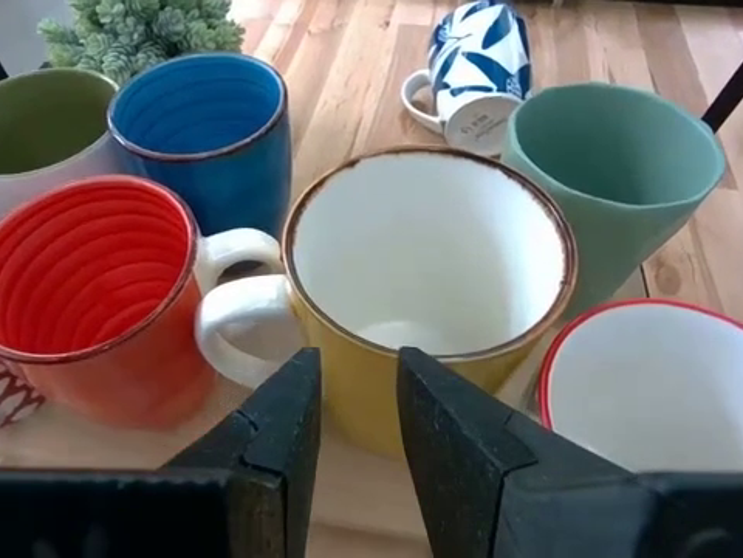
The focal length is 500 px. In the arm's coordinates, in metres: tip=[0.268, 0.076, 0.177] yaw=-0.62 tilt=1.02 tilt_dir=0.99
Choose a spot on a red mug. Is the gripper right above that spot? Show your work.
Red mug: at (93, 268)
Going straight down, the gripper lands at: (364, 527)
Error right in the image ≈ -0.117 m
Error up in the image ≈ 0.092 m
Image right, in the arm's axes = (cos(yaw), sin(yaw)) = (cos(-0.62), sin(-0.62)) = (0.814, -0.581)
Image up, in the arm's axes = (-sin(yaw), cos(yaw)) = (0.581, 0.814)
Move = error right * image right + error up * image up = -0.117 * (0.814, -0.581) + 0.092 * (0.581, 0.814) = (-0.042, 0.143) m
New position = tip + move = (0.268, 0.076) + (-0.042, 0.143) = (0.226, 0.219) m
Length of the move = sqrt((-0.042)^2 + 0.143^2) = 0.149 m
Lined up (within 0.02 m)? 0.149 >= 0.02, so no
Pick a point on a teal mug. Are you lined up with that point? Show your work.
Teal mug: at (606, 144)
Going straight down, the gripper lands at: (364, 527)
Error right in the image ≈ 0.133 m
Error up in the image ≈ 0.163 m
Image right, in the arm's axes = (cos(yaw), sin(yaw)) = (cos(-0.62), sin(-0.62)) = (0.814, -0.581)
Image up, in the arm's axes = (-sin(yaw), cos(yaw)) = (0.581, 0.814)
Move = error right * image right + error up * image up = 0.133 * (0.814, -0.581) + 0.163 * (0.581, 0.814) = (0.203, 0.055) m
New position = tip + move = (0.268, 0.076) + (0.203, 0.055) = (0.471, 0.131) m
Length of the move = sqrt(0.203^2 + 0.055^2) = 0.210 m
Lined up (within 0.02 m)? 0.210 >= 0.02, so no
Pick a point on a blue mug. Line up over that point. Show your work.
Blue mug: at (200, 129)
Going straight down, the gripper lands at: (364, 527)
Error right in the image ≈ -0.080 m
Error up in the image ≈ 0.186 m
Image right, in the arm's axes = (cos(yaw), sin(yaw)) = (cos(-0.62), sin(-0.62)) = (0.814, -0.581)
Image up, in the arm's axes = (-sin(yaw), cos(yaw)) = (0.581, 0.814)
Move = error right * image right + error up * image up = -0.080 * (0.814, -0.581) + 0.186 * (0.581, 0.814) = (0.043, 0.198) m
New position = tip + move = (0.268, 0.076) + (0.043, 0.198) = (0.311, 0.274) m
Length of the move = sqrt(0.043^2 + 0.198^2) = 0.203 m
Lined up to begin with (within 0.02 m)? 0.203 >= 0.02, so no
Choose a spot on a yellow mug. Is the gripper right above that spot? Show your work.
Yellow mug: at (431, 253)
Going straight down, the gripper lands at: (364, 527)
Error right in the image ≈ 0.032 m
Error up in the image ≈ 0.084 m
Image right, in the arm's axes = (cos(yaw), sin(yaw)) = (cos(-0.62), sin(-0.62)) = (0.814, -0.581)
Image up, in the arm's axes = (-sin(yaw), cos(yaw)) = (0.581, 0.814)
Move = error right * image right + error up * image up = 0.032 * (0.814, -0.581) + 0.084 * (0.581, 0.814) = (0.075, 0.050) m
New position = tip + move = (0.268, 0.076) + (0.075, 0.050) = (0.343, 0.126) m
Length of the move = sqrt(0.075^2 + 0.050^2) = 0.090 m
Lined up (within 0.02 m)? 0.090 >= 0.02, so no
